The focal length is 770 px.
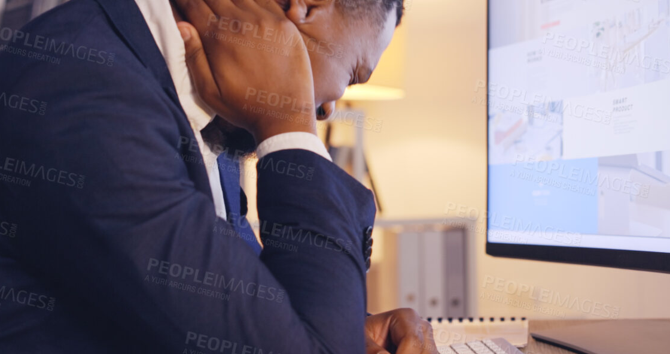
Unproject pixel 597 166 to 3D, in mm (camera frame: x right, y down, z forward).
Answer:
(356, -15, 1058)

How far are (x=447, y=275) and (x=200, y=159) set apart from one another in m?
2.11

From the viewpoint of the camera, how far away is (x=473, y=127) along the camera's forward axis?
2996mm

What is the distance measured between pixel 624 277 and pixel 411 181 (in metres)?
1.08

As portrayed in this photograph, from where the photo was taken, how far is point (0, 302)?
761 millimetres

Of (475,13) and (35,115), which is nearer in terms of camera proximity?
(35,115)

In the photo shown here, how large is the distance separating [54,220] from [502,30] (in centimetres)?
81

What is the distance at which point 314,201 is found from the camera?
766 millimetres

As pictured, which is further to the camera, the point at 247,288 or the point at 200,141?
the point at 200,141

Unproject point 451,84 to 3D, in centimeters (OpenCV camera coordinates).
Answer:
(47, -37, 311)

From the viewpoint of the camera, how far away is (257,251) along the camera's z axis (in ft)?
3.68

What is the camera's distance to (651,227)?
0.97 metres

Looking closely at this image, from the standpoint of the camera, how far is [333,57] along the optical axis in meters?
0.93

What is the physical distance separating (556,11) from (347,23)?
14.4 inches

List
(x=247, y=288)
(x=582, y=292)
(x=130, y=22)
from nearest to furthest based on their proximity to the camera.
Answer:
(x=247, y=288), (x=130, y=22), (x=582, y=292)

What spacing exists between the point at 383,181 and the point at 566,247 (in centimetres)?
231

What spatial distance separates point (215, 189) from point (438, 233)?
6.25 feet

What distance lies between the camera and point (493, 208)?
4.08 ft

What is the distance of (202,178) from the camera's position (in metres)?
0.79

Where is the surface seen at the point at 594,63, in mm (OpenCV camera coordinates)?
(358, -157, 1066)

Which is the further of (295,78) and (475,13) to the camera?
(475,13)

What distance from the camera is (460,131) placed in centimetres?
306

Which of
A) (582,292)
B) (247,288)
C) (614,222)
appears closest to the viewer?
(247,288)
